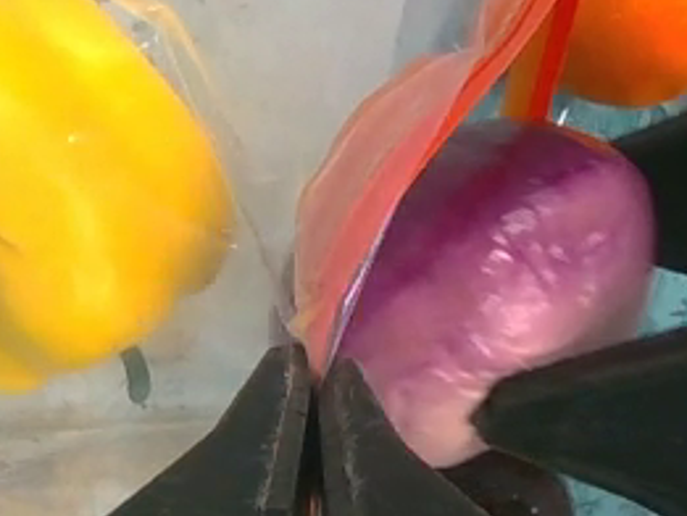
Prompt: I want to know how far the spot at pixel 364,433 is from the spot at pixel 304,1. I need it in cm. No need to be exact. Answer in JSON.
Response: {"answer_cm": 25}

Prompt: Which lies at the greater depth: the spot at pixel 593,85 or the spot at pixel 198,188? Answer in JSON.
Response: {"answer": "spot at pixel 593,85"}

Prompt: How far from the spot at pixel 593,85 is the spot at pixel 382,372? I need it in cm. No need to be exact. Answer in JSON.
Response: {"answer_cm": 20}

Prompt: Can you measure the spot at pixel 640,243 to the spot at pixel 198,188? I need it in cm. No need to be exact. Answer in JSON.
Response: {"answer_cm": 11}

